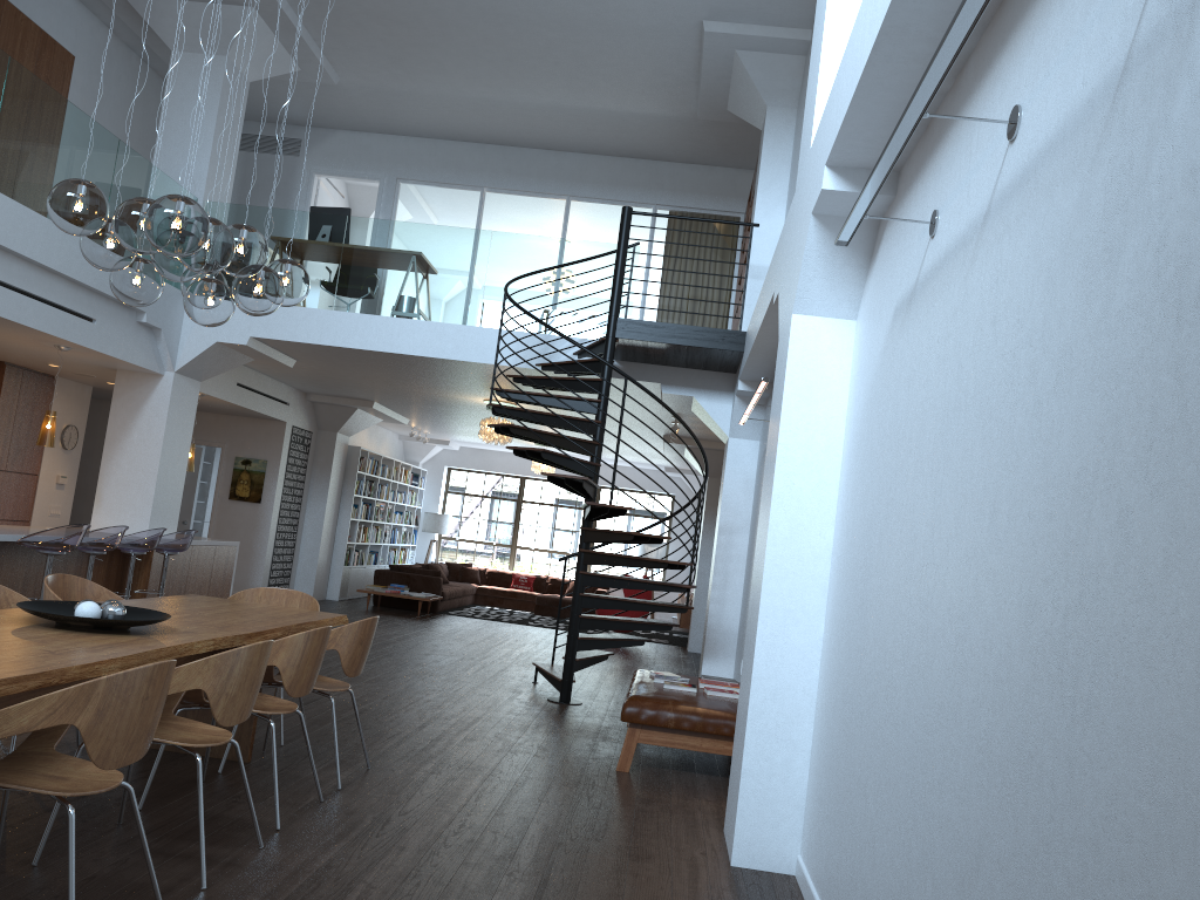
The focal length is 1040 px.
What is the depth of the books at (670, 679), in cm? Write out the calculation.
Edge pixels: (654, 677), (690, 680)
Real span ≈ 25.4 cm
Span in the image = √((690 − 654)² + (680 − 677)²) = 36 px
Distance from the camera = focal length × real span ÷ span in the image = 1040 × 25.4 ÷ 36 = 733.8 cm
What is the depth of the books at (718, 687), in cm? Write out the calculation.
Edge pixels: (698, 684), (739, 689)
Real span ≈ 29.3 cm
Span in the image = √((739 − 698)² + (689 − 684)²) = 41 px
Distance from the camera = focal length × real span ÷ span in the image = 1040 × 29.3 ÷ 41 = 743.2 cm
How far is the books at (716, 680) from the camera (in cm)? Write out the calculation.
Edge pixels: (698, 680), (738, 682)
Real span ≈ 29.7 cm
Span in the image = √((738 − 698)² + (682 − 680)²) = 40 px
Distance from the camera = focal length × real span ÷ span in the image = 1040 × 29.7 ÷ 40 = 772.2 cm
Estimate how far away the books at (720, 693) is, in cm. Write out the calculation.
Edge pixels: (704, 691), (738, 695)
Real span ≈ 23.4 cm
Span in the image = √((738 − 704)² + (695 − 691)²) = 34 px
Distance from the camera = focal length × real span ÷ span in the image = 1040 × 23.4 ÷ 34 = 715.8 cm
